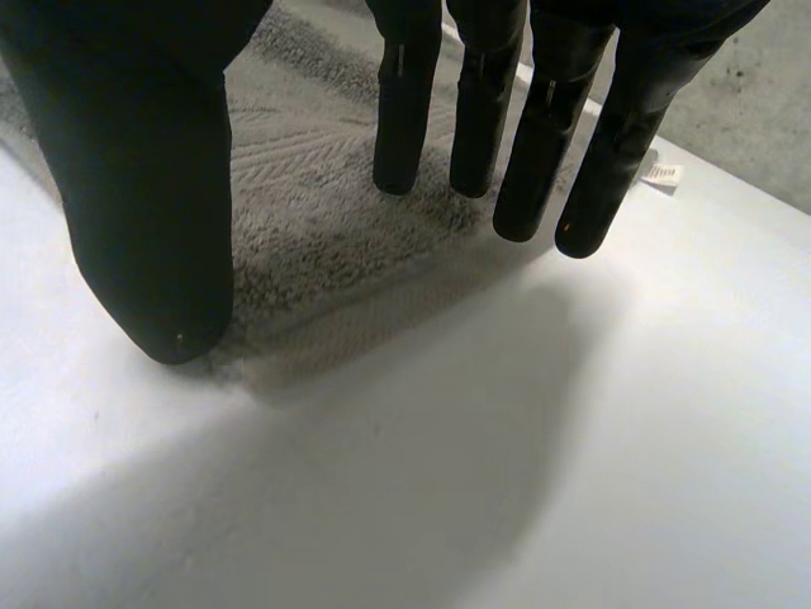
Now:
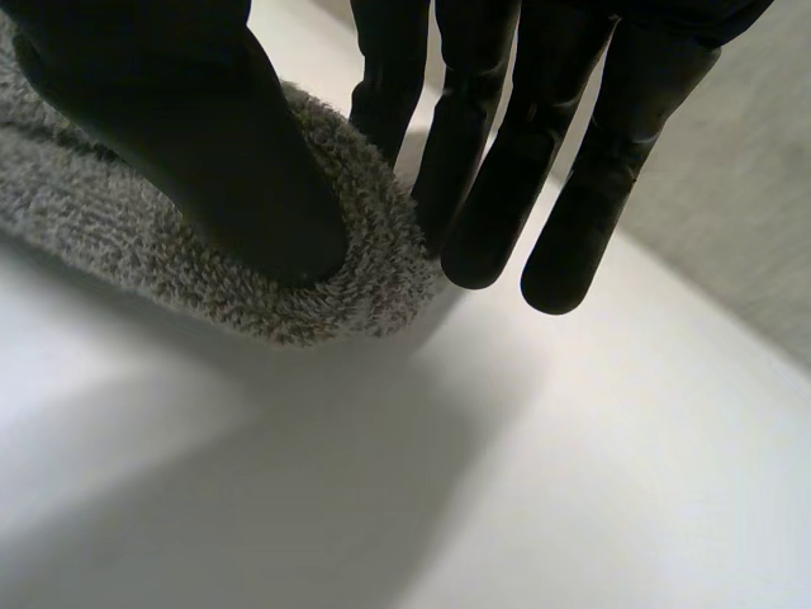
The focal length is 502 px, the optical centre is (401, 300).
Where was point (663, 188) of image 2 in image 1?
[791, 88]
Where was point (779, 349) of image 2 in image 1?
out of view
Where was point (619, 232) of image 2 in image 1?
[733, 154]
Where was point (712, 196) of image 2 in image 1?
out of view
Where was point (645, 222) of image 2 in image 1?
[769, 135]
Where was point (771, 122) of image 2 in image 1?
out of view
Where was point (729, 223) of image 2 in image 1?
out of view
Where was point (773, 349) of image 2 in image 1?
out of view
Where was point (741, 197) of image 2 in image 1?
out of view
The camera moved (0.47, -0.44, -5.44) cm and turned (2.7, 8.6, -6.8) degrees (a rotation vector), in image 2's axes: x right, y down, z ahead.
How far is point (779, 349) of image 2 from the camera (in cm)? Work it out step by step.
Match in image 1: out of view, so can't triangulate
Depth by eye ~ 52.5 cm
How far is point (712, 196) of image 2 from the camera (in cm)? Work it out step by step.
Match in image 1: out of view, so can't triangulate
Depth by eye ~ 53.0 cm
